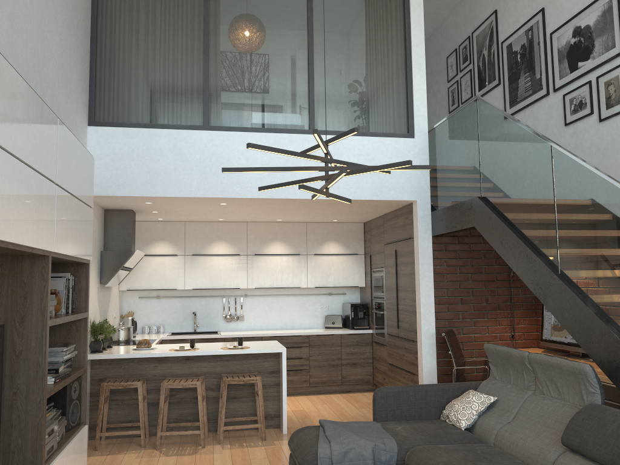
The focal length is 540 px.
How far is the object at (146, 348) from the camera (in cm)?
560.5
